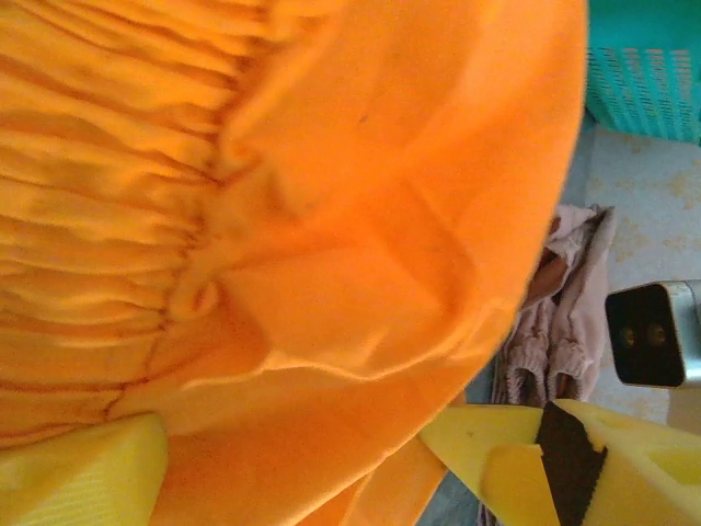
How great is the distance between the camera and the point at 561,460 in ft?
0.279

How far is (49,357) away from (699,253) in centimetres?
64.1

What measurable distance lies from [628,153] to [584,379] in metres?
0.365

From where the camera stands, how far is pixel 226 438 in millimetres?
100

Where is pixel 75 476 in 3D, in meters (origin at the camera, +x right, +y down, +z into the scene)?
(-0.042, 0.033, 0.066)

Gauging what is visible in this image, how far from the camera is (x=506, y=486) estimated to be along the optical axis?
108mm

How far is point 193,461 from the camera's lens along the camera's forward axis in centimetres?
9.7

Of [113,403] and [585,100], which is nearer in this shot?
[113,403]

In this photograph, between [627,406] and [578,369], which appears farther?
[627,406]

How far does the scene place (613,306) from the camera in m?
0.201

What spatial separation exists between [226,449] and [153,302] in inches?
1.51

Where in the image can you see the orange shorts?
(329, 197)

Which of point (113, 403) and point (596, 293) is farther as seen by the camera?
point (596, 293)

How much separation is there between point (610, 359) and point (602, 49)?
431mm

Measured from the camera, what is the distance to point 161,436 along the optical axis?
0.310 feet

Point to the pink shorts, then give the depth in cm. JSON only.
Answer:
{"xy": [559, 329], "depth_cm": 34.0}

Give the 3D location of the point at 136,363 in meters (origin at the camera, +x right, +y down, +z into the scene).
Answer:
(-0.043, 0.020, 0.088)

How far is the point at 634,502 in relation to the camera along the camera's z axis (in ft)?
0.211

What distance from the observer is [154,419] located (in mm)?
90

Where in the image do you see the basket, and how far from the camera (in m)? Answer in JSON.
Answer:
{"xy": [646, 77], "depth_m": 0.300}
